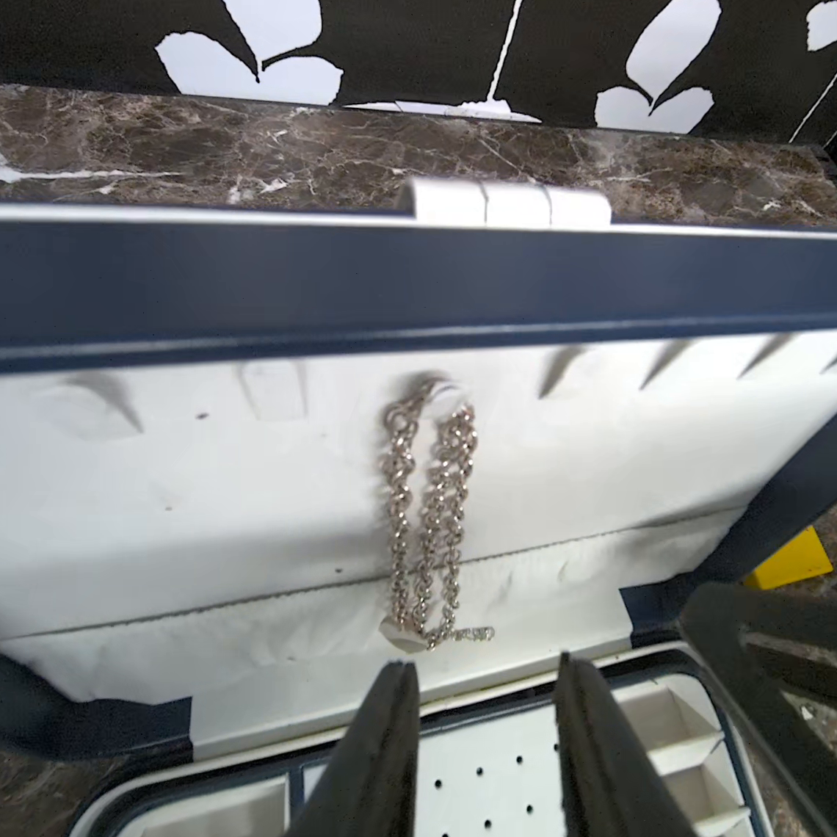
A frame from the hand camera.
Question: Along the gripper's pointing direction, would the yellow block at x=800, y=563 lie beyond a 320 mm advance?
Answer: no

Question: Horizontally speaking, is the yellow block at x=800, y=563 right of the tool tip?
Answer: yes

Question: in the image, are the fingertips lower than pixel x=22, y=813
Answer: no

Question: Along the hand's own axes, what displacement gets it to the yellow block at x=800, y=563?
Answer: 198 mm to the right, then 139 mm down, then 173 mm forward

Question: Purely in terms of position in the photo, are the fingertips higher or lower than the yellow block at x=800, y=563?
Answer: lower

